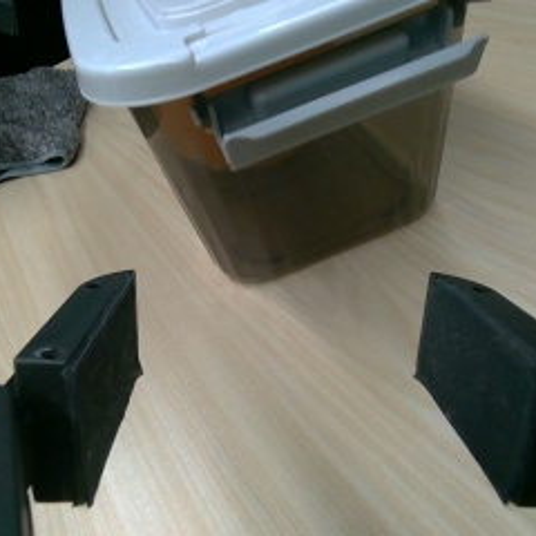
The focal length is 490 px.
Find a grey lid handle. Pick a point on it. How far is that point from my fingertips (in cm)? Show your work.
Where the fingertips would meet: pixel (270, 296), depth ~ 11.2 cm
Grey lid handle: pixel (414, 79), depth ~ 15.5 cm
Forward = object depth - fingertip depth = 15.5 - 11.2 = 4.3 cm
Right of the fingertips ~ 5.0 cm
Down from the fingertips ~ -6.7 cm
Total distance = sqrt(forward**2 + right**2 + down**2) = sqrt(4.3**2 + 5.0**2 + (-6.7)**2) = 9.4 cm
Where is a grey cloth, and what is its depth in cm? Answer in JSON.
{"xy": [10, 128], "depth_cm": 40.7}
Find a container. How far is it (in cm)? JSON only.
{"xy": [282, 94], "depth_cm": 16.4}
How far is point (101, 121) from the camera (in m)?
0.446
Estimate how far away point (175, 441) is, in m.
0.209
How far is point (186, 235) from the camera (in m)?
0.302
